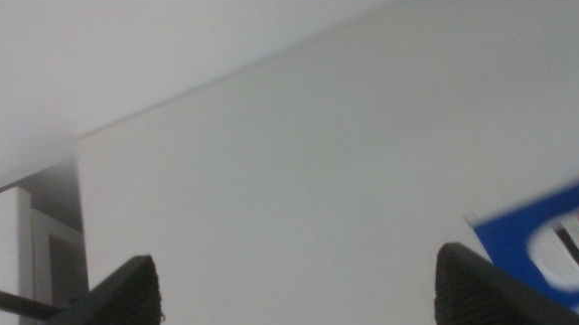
Estimate how far from the lens the point at (252, 322) is. Roughly 450 mm
How far apart, point to point, are the white cabinet at pixel (5, 257) and the point at (252, 322)? Roughly 347 mm
Report the depth value at the white cabinet at pixel (5, 257). Roughly 577 mm
